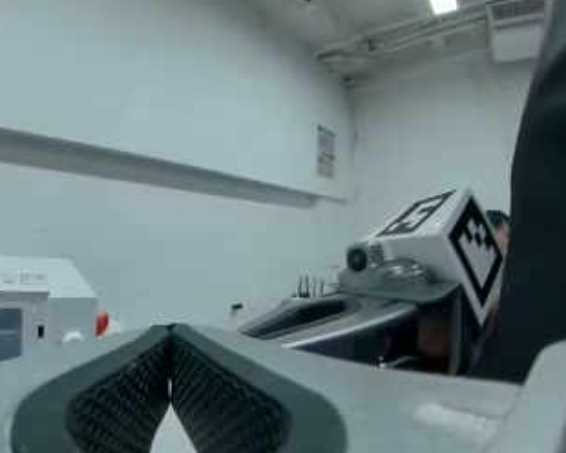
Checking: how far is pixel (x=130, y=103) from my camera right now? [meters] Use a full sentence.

The z-distance from the camera to pixel (x=130, y=103) is 1.290 meters.

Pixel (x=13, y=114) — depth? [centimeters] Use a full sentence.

Pixel (x=13, y=114) is at a depth of 79.3 centimeters.

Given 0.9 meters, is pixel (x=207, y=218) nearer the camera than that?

No.

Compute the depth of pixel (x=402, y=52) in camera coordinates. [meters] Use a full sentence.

In camera coordinates, pixel (x=402, y=52) has a depth of 3.100 meters.

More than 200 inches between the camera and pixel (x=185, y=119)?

No.

